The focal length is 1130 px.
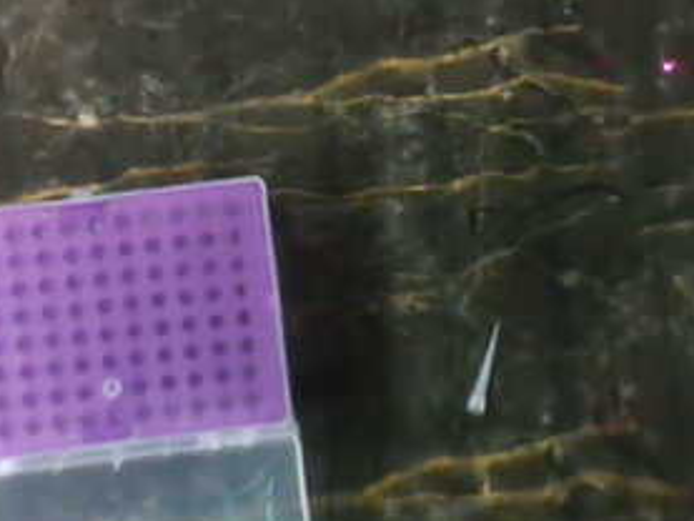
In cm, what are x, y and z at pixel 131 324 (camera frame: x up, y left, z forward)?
(-2.1, 7.0, 36.6)

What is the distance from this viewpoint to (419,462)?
0.412 m

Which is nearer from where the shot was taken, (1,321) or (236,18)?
(1,321)

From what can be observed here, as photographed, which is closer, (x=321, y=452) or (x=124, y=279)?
(x=124, y=279)

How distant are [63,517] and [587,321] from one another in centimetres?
20.3

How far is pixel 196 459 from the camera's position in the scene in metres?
0.407

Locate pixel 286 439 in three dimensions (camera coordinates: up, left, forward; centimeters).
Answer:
(-6.0, 2.0, 37.7)

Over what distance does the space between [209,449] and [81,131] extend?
12.5 cm

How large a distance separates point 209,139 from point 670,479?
20.9 cm

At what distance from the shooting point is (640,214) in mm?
420

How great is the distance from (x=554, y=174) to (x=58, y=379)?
0.192m

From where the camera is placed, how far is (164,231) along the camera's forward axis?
0.368 metres

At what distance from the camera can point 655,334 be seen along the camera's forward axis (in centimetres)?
41.8

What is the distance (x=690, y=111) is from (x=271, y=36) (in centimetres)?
15.6

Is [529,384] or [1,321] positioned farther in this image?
[529,384]

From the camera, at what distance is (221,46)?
41.7cm

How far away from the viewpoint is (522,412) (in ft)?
1.360

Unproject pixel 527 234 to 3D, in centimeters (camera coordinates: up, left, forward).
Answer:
(1.0, -6.6, 41.8)

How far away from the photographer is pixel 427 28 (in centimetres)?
42.0

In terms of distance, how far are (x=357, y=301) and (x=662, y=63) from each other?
0.143m

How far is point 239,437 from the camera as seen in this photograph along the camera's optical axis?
0.367 meters
